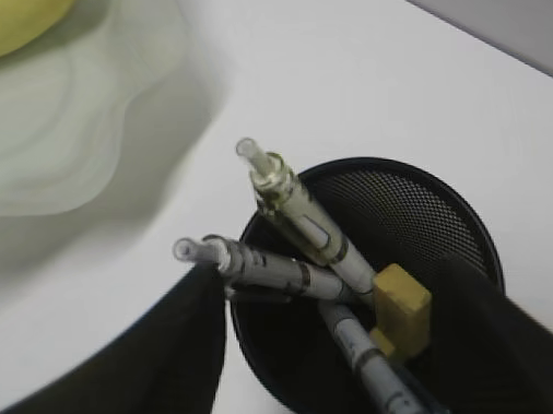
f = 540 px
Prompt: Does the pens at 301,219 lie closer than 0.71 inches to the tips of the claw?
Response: No

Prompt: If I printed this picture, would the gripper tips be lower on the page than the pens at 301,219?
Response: Yes

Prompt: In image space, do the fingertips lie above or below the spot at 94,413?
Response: Above

